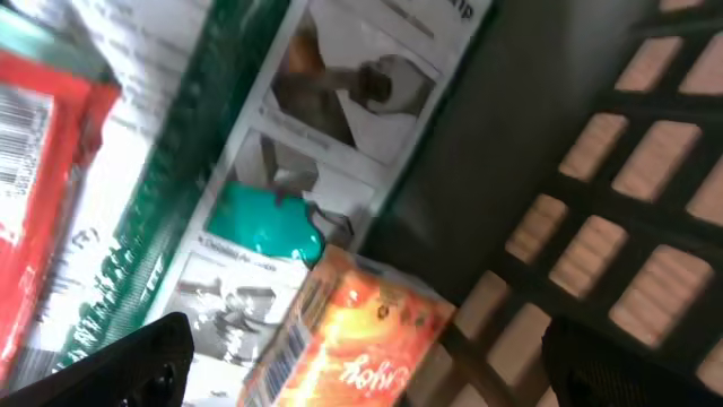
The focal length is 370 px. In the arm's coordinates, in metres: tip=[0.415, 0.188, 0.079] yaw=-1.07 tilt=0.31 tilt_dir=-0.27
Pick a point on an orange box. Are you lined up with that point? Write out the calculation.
Orange box: pixel (360, 337)
Going straight down, the gripper lands at: (344, 290)
Gap right in the picture ≈ 0.005 m
Gap up in the picture ≈ -0.019 m
Picture right, in the arm's axes = (cos(yaw), sin(yaw)) = (cos(-1.07), sin(-1.07)) = (0.480, -0.877)
Picture up, in the arm's axes = (-sin(yaw), cos(yaw)) = (0.877, 0.480)
Move = gap right × picture right + gap up × picture up = 0.005 × (0.480, -0.877) + (-0.019) × (0.877, 0.480) = (-0.014, -0.014) m
Target = tip + move = (0.415, 0.188) + (-0.014, -0.014) = (0.401, 0.174) m
Length of the move = √((-0.014)² + (-0.014)²) = 0.01980 m
Lined up (within 0.02 m)? 0.01980 < 0.02, so yes
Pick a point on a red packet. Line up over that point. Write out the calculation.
Red packet: pixel (45, 193)
Going straight down, the gripper lands at: (344, 290)
Gap right in the picture ≈ -0.087 m
Gap up in the picture ≈ 0.031 m
Picture right, in the arm's axes = (cos(yaw), sin(yaw)) = (cos(-1.07), sin(-1.07)) = (0.480, -0.877)
Picture up, in the arm's axes = (-sin(yaw), cos(yaw)) = (0.877, 0.480)
Move = gap right × picture right + gap up × picture up = -0.087 × (0.480, -0.877) + 0.031 × (0.877, 0.480) = (-0.015, 0.091) m
Target = tip + move = (0.415, 0.188) + (-0.015, 0.091) = (0.400, 0.279) m
Length of the move = √((-0.015)² + 0.091²) = 0.092 m
Already lined up (within 0.02 m)? 0.092 ≥ 0.02, so no
